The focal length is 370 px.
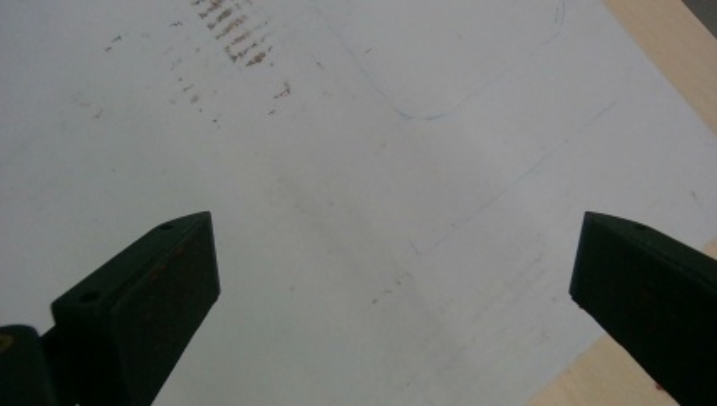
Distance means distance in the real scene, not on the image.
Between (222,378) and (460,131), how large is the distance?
240 mm

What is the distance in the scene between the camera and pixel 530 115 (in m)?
0.283

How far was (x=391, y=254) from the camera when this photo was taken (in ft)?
0.847

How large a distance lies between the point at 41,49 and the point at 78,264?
0.162 meters

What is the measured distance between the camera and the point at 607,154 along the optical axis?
281 mm

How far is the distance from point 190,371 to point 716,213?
39.7 centimetres

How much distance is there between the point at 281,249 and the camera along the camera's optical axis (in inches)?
10.02

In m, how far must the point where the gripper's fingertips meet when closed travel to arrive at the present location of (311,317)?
0.158

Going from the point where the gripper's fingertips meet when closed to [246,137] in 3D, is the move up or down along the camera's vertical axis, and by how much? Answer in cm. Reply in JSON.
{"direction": "up", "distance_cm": 5.3}

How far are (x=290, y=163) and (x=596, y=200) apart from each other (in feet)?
0.753

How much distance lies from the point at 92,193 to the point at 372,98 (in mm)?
210

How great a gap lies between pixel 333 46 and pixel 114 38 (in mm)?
164

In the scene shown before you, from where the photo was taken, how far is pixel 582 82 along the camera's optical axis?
0.291m

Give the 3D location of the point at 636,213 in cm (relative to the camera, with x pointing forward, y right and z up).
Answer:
(27.5, 21.0, -0.9)

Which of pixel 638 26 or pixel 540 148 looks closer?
pixel 540 148

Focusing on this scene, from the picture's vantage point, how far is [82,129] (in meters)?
0.260

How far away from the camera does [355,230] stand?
260 mm

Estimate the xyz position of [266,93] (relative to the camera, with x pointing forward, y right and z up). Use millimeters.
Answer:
(273, -68, 81)

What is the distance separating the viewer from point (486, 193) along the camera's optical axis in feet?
0.886

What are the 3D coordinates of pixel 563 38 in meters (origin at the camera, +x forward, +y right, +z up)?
(0.296, 0.167, 0.134)

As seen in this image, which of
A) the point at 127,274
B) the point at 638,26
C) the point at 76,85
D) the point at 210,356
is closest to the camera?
the point at 127,274

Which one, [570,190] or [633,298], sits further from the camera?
[570,190]

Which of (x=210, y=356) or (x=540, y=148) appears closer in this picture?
(x=210, y=356)

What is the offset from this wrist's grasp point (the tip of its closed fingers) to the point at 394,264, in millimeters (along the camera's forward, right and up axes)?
(145, 17, -37)

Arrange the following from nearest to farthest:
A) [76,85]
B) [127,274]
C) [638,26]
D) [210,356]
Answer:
[127,274] < [210,356] < [76,85] < [638,26]

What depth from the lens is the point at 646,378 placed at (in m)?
0.256

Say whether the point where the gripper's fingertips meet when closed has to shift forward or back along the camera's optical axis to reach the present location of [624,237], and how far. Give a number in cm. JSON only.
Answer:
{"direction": "back", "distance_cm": 3.5}
